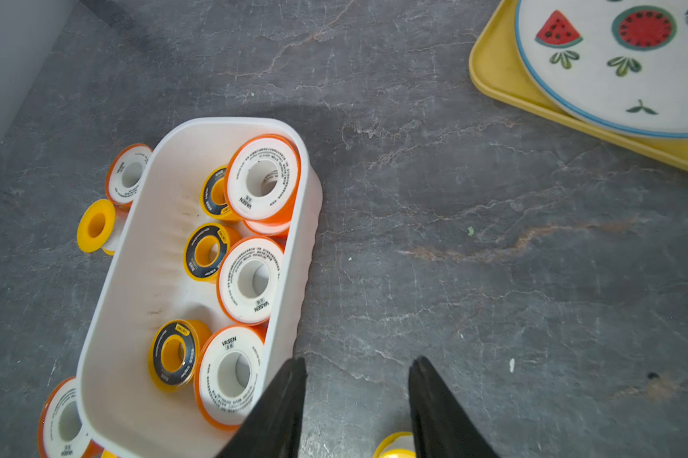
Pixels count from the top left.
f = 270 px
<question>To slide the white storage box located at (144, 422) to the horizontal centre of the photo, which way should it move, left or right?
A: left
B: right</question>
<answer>B</answer>
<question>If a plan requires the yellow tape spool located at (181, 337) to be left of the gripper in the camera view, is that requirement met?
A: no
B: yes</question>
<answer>B</answer>
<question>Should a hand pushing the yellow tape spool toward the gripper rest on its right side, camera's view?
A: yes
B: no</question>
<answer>B</answer>
